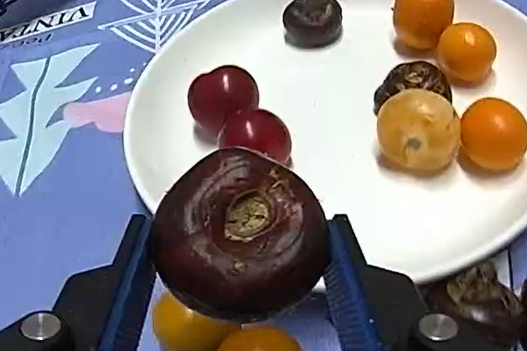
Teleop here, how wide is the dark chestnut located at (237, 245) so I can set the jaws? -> Roughly 3.9cm.
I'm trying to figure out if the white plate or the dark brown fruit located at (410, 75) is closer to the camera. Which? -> The white plate.
